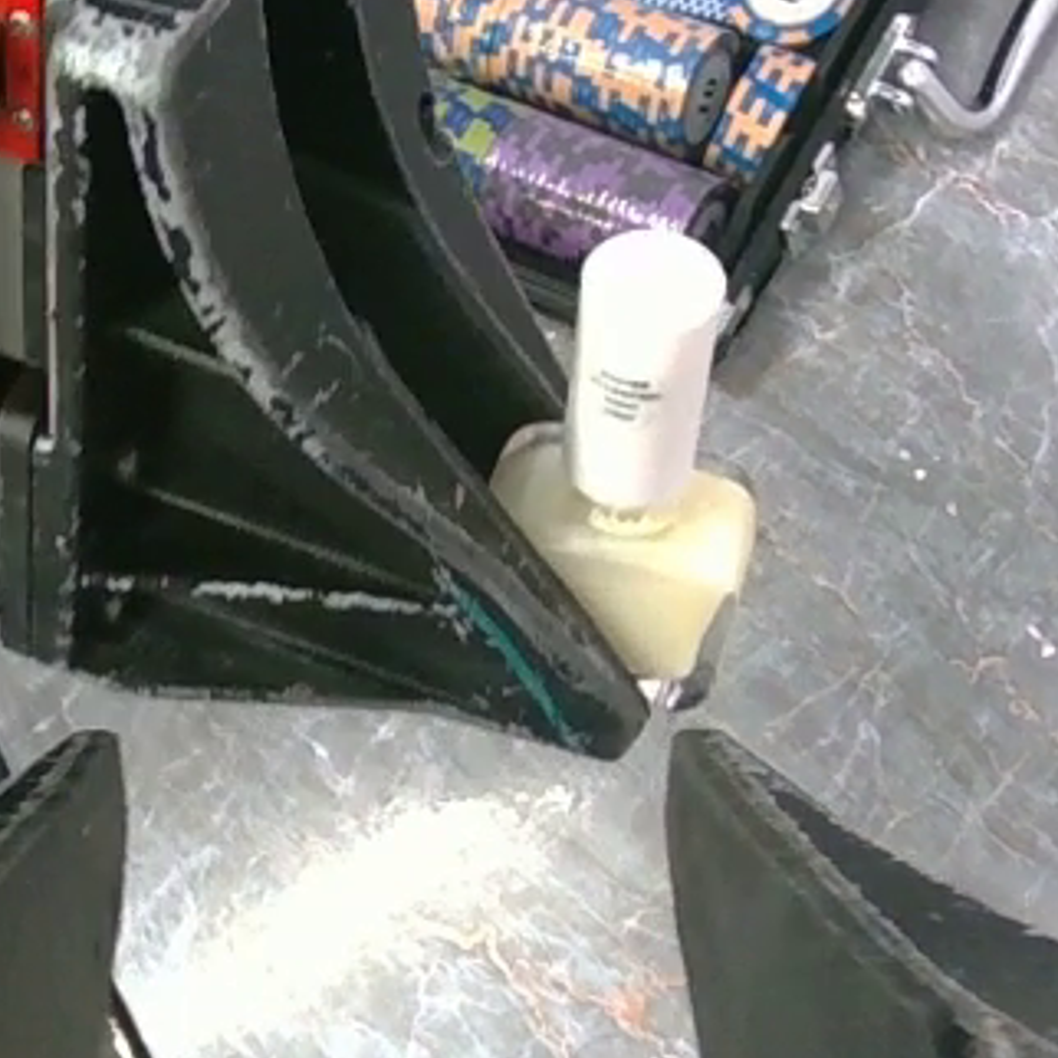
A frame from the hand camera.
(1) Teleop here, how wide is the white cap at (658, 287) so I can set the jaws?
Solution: 0.014 metres.
